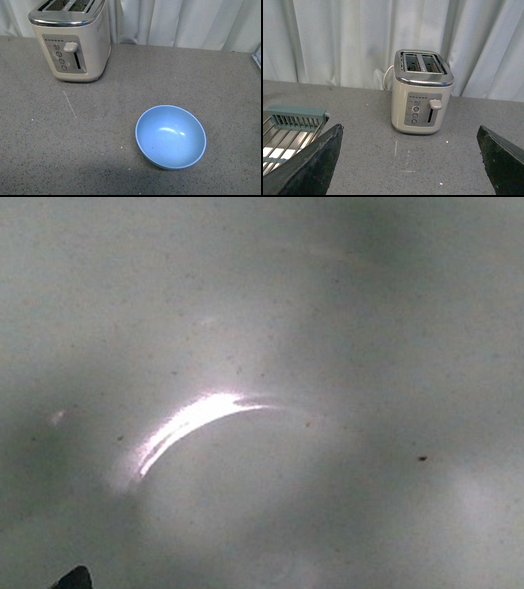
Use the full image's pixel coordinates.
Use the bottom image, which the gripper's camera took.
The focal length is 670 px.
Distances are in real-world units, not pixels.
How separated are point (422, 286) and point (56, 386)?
0.205 feet

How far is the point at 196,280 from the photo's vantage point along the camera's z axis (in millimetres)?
109

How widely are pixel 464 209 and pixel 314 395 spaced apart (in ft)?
0.148

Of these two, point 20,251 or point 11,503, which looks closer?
point 20,251

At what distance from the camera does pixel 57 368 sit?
0.370ft

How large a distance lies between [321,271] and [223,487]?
4.2cm

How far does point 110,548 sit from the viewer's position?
0.404 feet

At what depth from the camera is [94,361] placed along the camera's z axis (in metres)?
0.115

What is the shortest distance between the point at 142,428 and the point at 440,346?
2.15 inches

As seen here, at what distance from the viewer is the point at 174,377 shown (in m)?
0.120

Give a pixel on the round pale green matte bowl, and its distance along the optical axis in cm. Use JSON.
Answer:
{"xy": [431, 446], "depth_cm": 11.5}

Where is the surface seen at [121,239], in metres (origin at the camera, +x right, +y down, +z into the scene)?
(-0.020, -0.022, 0.100)

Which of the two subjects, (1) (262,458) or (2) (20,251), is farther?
(1) (262,458)

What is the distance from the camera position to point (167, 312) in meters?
0.113

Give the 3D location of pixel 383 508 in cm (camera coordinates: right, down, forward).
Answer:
(2.2, 2.1, 11.8)

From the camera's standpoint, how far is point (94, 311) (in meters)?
0.109

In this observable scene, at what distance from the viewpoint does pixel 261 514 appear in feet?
0.394

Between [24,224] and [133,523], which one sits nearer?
[24,224]
